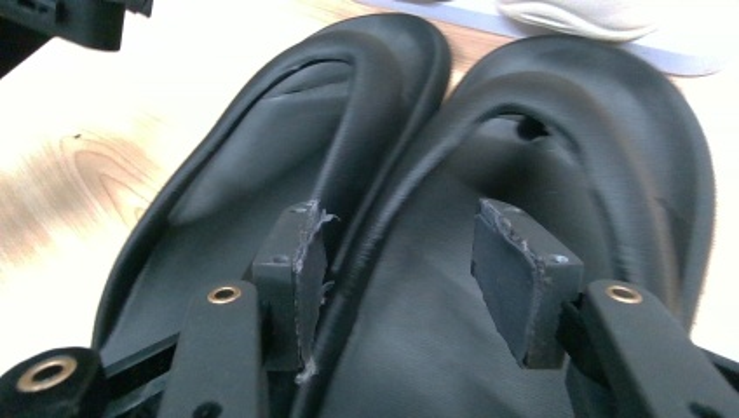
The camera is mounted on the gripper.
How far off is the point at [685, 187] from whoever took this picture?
6 in
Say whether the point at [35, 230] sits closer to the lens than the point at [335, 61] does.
no
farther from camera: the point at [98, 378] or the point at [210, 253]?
the point at [210, 253]
